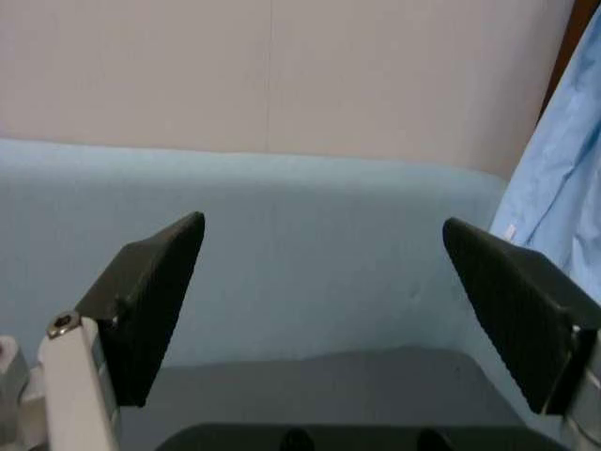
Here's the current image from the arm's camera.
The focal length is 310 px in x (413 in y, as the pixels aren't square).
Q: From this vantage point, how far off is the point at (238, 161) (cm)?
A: 68.7 centimeters.
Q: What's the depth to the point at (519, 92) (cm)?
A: It's roughly 77.5 centimeters from the lens.
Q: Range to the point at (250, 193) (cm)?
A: Somewhere near 69.2 centimeters.
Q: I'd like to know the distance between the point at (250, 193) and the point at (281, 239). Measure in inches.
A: Estimated: 4.4 inches.
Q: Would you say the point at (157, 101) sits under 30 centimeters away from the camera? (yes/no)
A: no
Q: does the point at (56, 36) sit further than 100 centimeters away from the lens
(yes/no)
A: no
